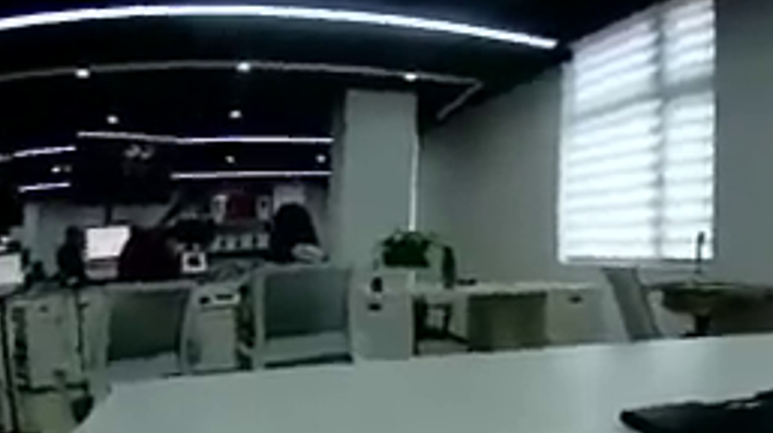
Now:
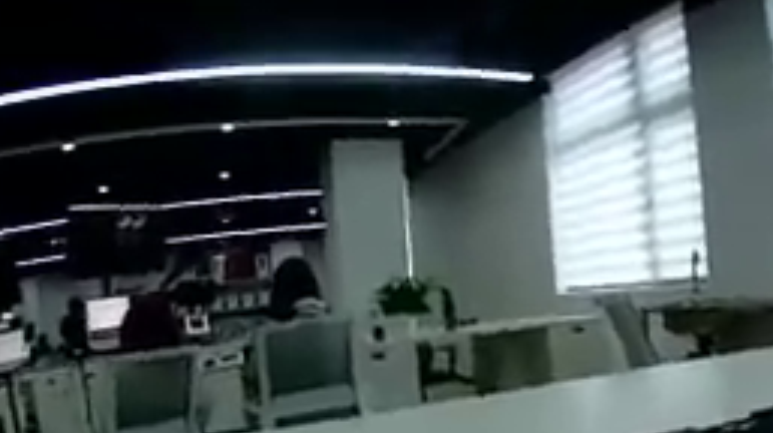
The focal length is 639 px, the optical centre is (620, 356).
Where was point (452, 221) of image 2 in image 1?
[460, 180]
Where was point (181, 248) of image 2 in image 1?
[186, 184]
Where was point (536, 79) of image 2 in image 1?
[559, 47]
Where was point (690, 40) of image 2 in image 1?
[717, 23]
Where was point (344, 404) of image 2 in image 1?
[336, 351]
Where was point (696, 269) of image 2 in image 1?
[700, 250]
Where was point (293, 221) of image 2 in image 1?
[299, 166]
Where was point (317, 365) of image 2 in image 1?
[312, 311]
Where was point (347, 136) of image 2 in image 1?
[362, 87]
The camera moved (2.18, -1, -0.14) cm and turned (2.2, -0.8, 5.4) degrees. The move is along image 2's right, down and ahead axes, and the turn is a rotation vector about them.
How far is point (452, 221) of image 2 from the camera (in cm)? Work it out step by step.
Match in image 1: (460, 180)
Lens distortion: too large to triangulate
Depth ≈ 675.1 cm
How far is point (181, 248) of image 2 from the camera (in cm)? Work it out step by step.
Match in image 1: (186, 184)
Lens distortion: too large to triangulate
Depth ≈ 538.5 cm
